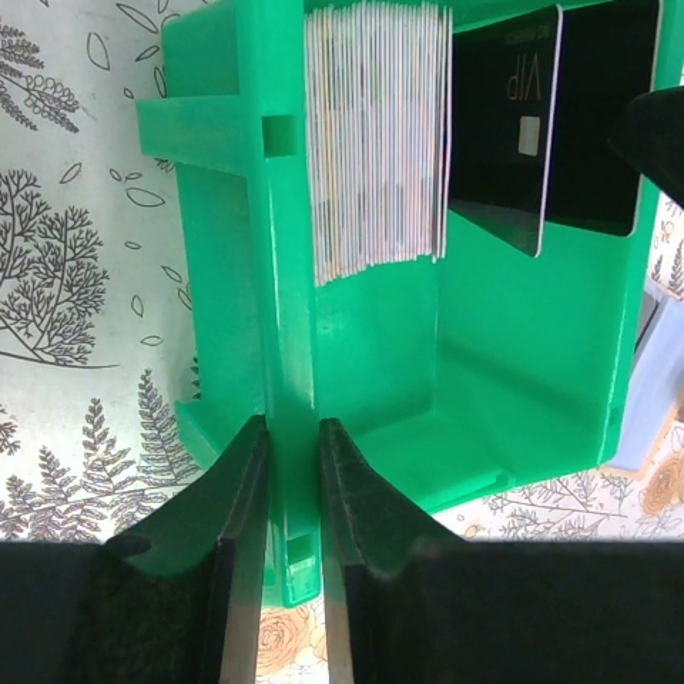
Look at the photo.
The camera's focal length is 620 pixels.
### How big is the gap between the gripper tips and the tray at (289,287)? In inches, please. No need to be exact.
2

